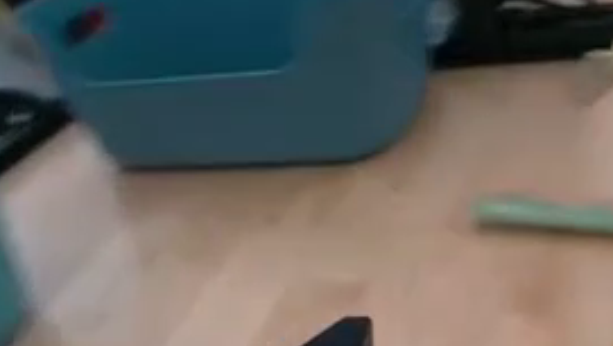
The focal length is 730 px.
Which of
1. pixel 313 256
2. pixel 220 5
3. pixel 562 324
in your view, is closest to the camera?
pixel 562 324

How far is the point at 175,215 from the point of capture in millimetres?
519

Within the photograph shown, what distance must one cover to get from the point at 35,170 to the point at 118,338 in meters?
0.287

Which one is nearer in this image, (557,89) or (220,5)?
(557,89)

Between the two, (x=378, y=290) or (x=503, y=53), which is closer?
(x=378, y=290)

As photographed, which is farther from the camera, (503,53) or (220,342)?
(503,53)

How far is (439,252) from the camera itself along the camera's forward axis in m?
0.402

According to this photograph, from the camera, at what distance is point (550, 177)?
17.30 inches

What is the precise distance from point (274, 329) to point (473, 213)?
0.136 m

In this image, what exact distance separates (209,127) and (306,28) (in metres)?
0.117

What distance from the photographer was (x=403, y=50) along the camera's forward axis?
49.8 centimetres

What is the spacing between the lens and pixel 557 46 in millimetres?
586

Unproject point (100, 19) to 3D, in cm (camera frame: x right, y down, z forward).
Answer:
(-16.1, -12.2, 63.6)

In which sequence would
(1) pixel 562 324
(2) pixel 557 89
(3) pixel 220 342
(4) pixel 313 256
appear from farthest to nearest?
(2) pixel 557 89, (4) pixel 313 256, (3) pixel 220 342, (1) pixel 562 324

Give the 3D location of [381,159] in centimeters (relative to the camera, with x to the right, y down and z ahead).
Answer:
(5.3, -0.9, 51.6)

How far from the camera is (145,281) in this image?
454mm

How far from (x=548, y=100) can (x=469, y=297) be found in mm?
230

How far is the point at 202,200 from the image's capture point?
528 millimetres

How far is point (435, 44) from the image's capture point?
62.4 centimetres

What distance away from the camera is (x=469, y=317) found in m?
0.347

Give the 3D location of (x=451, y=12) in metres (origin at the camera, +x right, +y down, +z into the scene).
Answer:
(0.122, -0.134, 0.614)

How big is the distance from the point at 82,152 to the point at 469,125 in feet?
1.095

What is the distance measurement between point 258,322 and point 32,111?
0.411 metres
